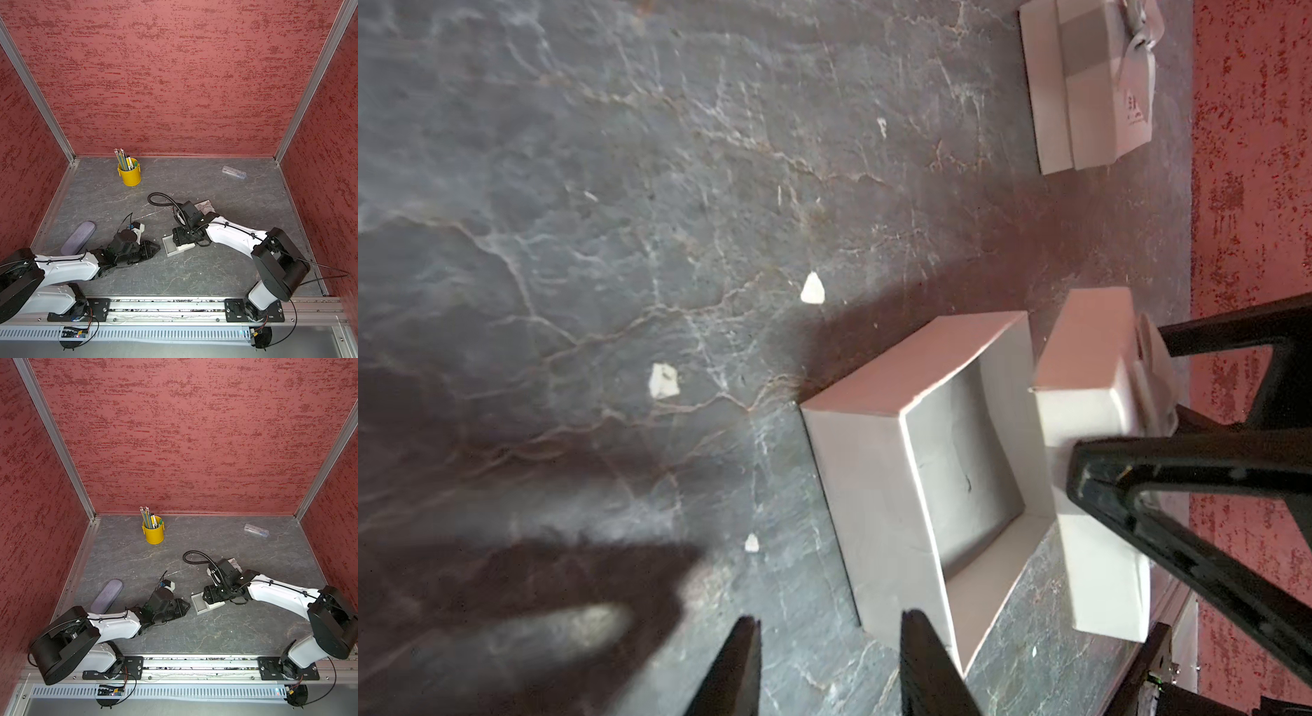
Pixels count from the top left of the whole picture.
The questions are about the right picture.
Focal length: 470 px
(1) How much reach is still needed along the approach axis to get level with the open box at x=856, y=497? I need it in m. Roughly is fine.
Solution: Approx. 0.03 m.
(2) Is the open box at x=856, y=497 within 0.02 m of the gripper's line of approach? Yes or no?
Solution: Yes
